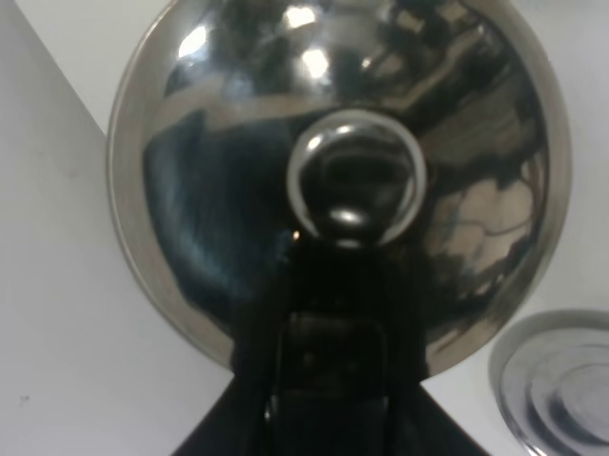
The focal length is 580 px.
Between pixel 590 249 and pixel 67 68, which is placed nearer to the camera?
pixel 590 249

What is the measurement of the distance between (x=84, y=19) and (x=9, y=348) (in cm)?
19.7

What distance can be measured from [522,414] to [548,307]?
0.070 metres

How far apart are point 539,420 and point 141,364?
0.791ft

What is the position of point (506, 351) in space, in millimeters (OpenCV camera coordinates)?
(93, 57, 275)

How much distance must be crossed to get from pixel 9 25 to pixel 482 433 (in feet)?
1.241

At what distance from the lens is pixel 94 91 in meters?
0.363

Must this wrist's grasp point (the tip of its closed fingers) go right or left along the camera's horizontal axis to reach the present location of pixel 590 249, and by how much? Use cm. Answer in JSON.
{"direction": "right", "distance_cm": 10.6}

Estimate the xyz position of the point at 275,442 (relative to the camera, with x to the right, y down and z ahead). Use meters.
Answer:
(-0.005, 0.031, 0.085)

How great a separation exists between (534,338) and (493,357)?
0.026 m

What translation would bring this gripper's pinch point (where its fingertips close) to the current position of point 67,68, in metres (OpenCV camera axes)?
(-0.155, -0.132, 0.240)

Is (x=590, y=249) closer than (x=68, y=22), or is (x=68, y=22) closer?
(x=590, y=249)

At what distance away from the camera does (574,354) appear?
10.02 inches

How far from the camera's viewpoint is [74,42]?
0.348 m

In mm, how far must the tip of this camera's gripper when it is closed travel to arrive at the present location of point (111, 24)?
271

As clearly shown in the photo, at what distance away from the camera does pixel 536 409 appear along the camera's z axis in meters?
0.283

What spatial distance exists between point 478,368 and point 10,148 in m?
0.309

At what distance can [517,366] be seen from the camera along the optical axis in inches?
10.83

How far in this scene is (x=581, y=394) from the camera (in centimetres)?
26.2

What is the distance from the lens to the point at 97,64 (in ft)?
1.139

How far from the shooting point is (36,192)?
0.371 metres

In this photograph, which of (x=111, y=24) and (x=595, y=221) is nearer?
(x=595, y=221)

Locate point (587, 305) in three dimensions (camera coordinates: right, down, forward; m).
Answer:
(0.114, 0.030, 0.239)

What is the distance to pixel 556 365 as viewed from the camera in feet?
0.862
